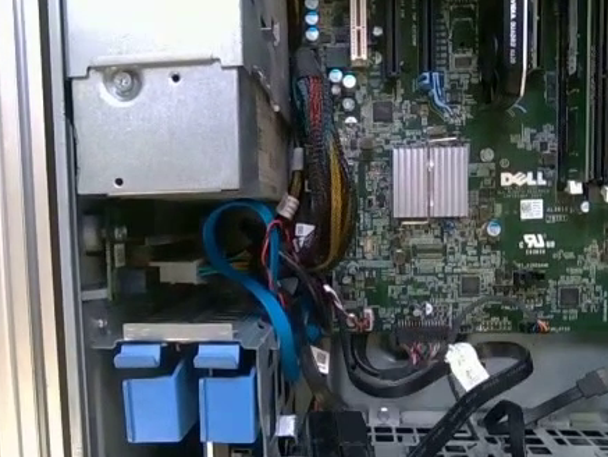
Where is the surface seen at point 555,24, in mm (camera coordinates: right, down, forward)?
(142, -115, 320)

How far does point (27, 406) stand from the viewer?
38.4cm

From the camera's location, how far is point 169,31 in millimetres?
198

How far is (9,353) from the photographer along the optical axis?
384 millimetres

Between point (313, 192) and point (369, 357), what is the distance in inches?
5.12

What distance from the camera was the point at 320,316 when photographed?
0.893ft

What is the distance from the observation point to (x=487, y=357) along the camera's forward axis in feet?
1.113

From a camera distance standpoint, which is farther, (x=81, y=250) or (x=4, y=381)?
(x=4, y=381)

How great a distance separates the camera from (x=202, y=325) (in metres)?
0.209

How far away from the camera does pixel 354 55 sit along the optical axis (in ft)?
1.059

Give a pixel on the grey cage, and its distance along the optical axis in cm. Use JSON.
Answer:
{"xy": [178, 332], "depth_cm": 21.0}

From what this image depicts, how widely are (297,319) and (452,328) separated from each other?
0.375 ft

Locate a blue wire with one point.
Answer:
(263, 296)

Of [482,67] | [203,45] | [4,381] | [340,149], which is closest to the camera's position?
[203,45]

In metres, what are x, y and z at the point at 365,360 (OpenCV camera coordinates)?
(0.038, 0.082, 0.341)

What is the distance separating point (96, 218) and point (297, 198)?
0.452 ft

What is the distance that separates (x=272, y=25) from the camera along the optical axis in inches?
10.72

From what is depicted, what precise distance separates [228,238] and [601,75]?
221 millimetres

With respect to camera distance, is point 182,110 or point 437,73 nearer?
point 182,110
